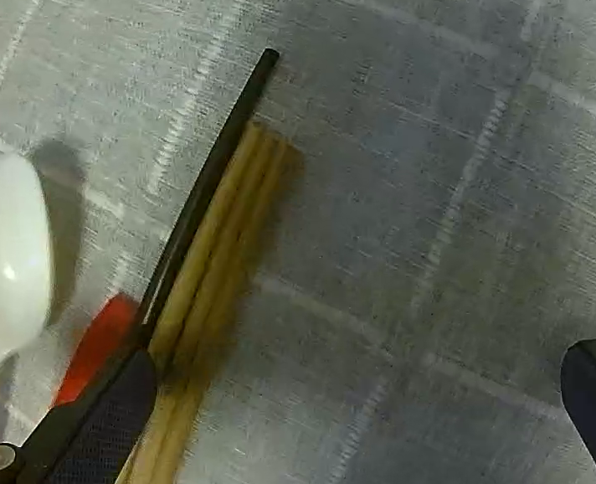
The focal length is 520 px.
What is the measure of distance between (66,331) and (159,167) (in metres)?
0.053

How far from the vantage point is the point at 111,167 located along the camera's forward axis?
129mm

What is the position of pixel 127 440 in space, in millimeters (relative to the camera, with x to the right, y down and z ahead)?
(-38, 43, 102)

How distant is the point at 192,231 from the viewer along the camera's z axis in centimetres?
12.3

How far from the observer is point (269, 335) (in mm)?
122

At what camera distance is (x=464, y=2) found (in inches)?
4.43

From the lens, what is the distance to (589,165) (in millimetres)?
108

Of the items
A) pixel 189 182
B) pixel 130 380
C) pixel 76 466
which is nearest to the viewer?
pixel 76 466

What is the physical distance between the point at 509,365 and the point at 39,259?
116 millimetres

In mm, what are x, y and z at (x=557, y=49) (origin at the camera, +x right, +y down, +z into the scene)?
(63, -47, 109)

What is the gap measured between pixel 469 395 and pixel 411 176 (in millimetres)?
54

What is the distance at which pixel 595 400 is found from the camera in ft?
0.294

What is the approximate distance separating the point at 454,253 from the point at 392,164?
0.082ft

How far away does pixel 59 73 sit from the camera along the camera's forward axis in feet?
0.434

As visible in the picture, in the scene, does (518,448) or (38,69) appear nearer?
(518,448)

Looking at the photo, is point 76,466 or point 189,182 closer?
point 76,466

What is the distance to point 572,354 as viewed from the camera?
102 mm

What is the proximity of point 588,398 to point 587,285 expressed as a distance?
0.029 meters

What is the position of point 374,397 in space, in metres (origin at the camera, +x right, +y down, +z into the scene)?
(0.017, 0.037, 0.118)

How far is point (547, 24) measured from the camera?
10.9 cm

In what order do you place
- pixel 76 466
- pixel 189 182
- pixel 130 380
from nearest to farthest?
pixel 76 466 → pixel 130 380 → pixel 189 182

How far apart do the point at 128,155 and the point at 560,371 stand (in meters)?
0.121

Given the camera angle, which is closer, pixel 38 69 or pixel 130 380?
pixel 130 380
